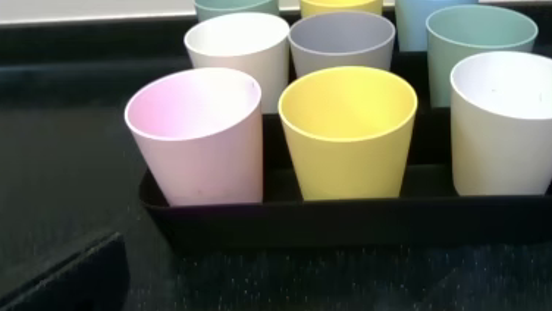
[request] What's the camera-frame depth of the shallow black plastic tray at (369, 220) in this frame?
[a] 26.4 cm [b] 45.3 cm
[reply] a
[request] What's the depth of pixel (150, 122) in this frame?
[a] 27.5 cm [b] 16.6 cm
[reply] a
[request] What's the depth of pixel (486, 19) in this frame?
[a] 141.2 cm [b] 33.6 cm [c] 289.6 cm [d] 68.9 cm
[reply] b
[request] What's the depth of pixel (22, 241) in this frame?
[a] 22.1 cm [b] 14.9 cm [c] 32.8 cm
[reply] c
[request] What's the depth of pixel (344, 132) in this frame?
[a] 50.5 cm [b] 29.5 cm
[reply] b
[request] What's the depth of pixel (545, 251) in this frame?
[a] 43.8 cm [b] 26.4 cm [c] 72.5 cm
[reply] b
